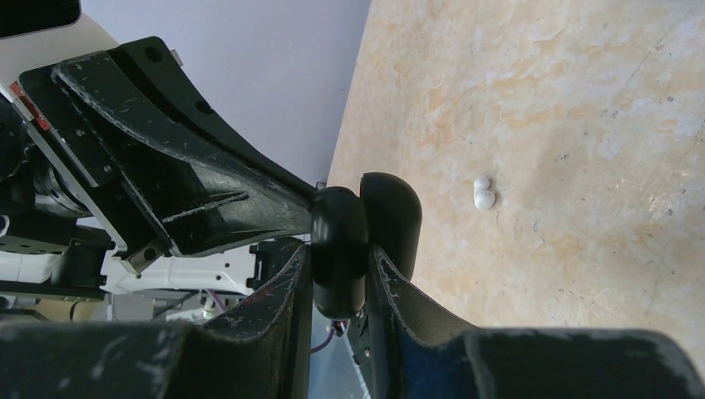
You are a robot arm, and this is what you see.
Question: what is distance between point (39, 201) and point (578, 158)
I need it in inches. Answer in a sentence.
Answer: The segment joining point (39, 201) and point (578, 158) has a length of 13.6 inches.

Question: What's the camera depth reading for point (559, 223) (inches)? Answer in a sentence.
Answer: The scene depth at point (559, 223) is 9.6 inches.

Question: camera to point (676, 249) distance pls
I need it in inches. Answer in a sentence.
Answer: Relative to the camera, point (676, 249) sits at a depth of 7.1 inches.

